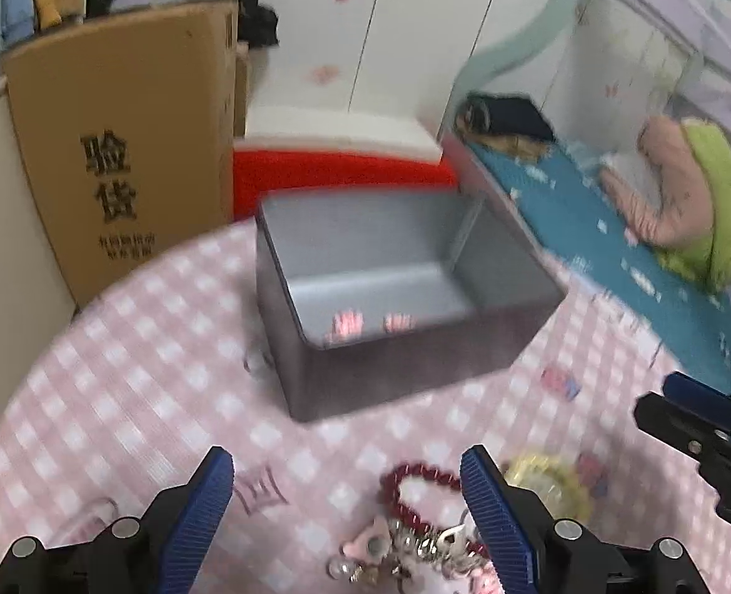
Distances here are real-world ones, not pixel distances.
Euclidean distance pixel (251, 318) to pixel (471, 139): 131.4 cm
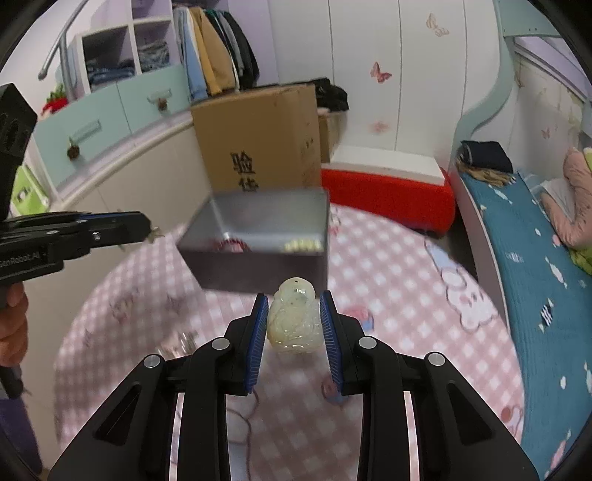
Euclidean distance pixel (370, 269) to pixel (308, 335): 15.3 cm
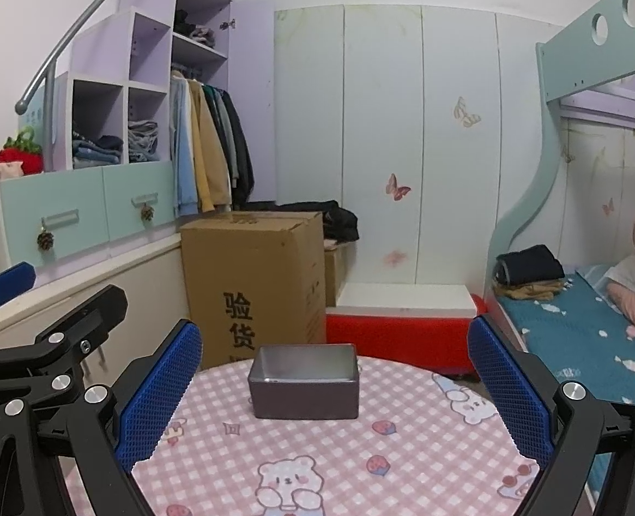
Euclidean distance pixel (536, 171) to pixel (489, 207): 32.6 cm
